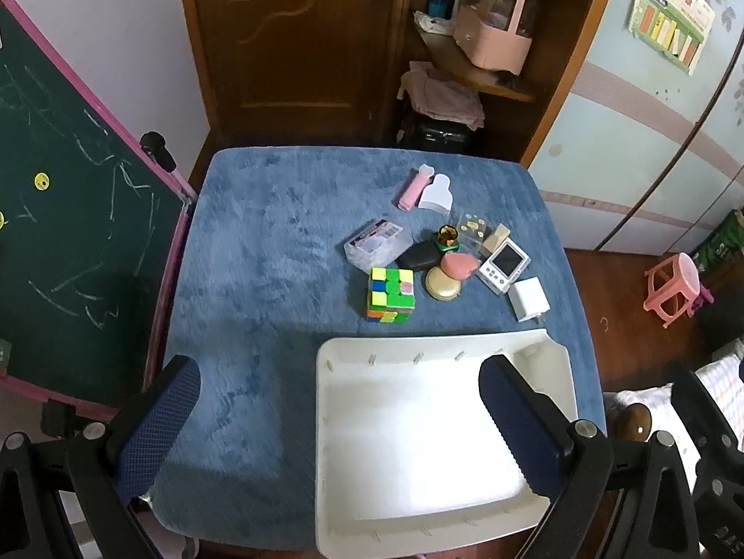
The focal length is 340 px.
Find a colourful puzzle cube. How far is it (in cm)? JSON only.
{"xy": [390, 287], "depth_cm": 40.5}
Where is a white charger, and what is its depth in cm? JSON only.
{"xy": [526, 294], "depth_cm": 43.0}
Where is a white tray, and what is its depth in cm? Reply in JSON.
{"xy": [417, 471], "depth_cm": 33.4}
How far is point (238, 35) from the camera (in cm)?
108.9
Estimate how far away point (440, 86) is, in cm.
105.3
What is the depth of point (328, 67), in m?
1.239
